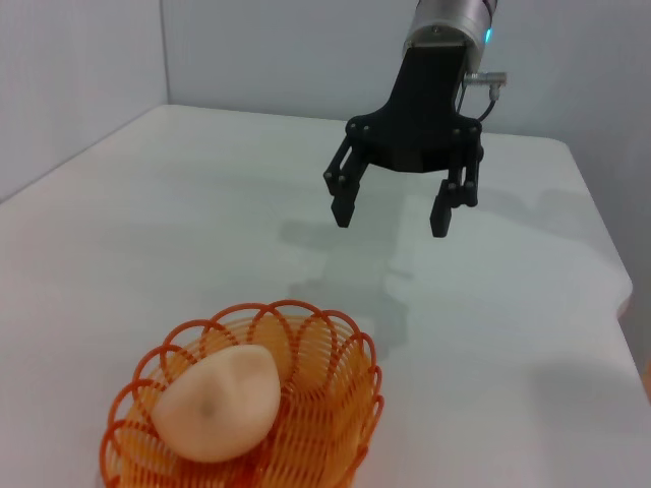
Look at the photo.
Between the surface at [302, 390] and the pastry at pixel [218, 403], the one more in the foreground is the pastry at pixel [218, 403].
